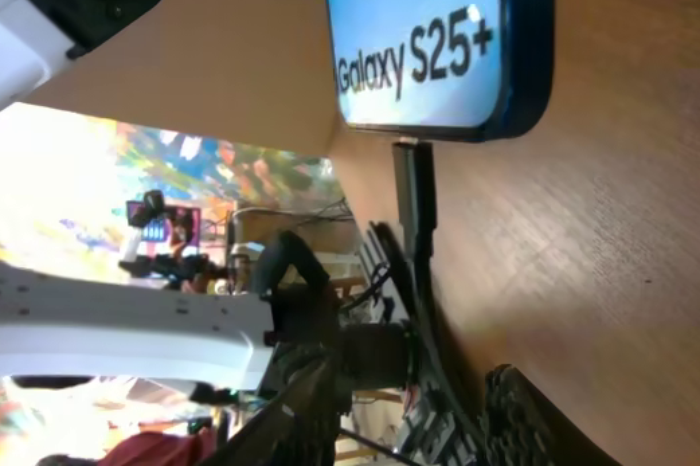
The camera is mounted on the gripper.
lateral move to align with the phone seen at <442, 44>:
right by 0.4 cm
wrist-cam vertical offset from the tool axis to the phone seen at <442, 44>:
up by 6.8 cm
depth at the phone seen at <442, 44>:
6.5 cm
